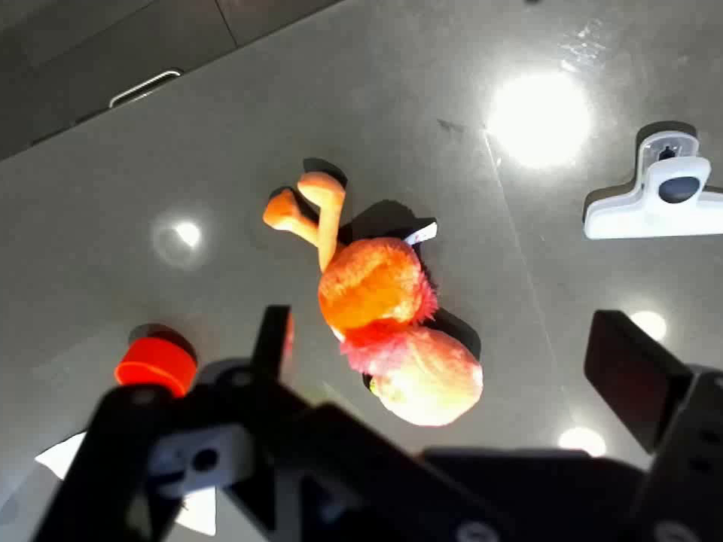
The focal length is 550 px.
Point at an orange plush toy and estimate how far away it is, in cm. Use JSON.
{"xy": [375, 292], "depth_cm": 38.6}
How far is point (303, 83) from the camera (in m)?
0.390
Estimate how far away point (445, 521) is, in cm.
7.1
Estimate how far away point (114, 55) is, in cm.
134.3
